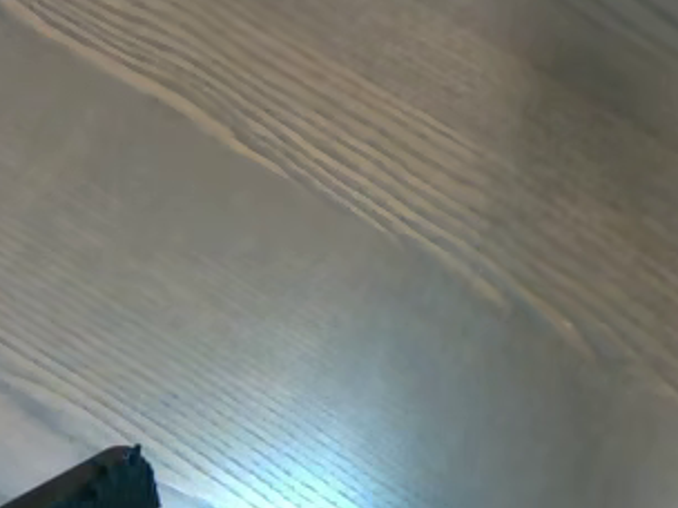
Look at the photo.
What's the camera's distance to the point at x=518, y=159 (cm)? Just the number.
45.1
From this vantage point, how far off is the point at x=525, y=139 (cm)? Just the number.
45.2
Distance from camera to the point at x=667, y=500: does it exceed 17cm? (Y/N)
Y
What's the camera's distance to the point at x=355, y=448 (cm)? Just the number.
44.6
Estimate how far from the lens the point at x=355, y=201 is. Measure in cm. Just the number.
46.0
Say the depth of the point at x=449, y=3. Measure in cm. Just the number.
46.7
